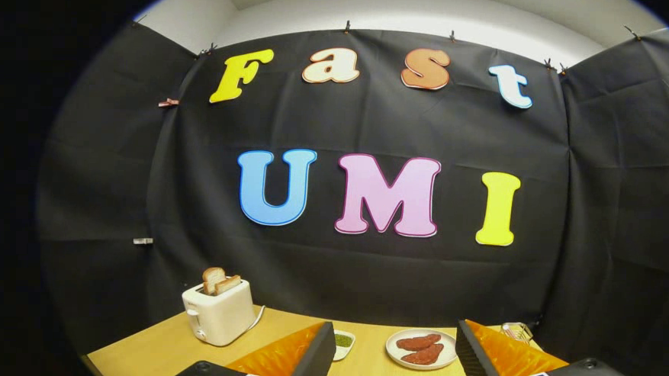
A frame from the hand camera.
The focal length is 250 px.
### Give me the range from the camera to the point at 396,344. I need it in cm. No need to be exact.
Around 51 centimetres.

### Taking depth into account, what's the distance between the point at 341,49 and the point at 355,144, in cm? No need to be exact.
Just about 52 centimetres.

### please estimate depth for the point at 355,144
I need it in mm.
The depth is 854 millimetres.

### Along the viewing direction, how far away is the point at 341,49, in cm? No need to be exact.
Around 92 centimetres.

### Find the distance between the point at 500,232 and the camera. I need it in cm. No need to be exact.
About 72 centimetres from the camera.

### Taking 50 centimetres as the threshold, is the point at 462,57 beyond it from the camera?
yes

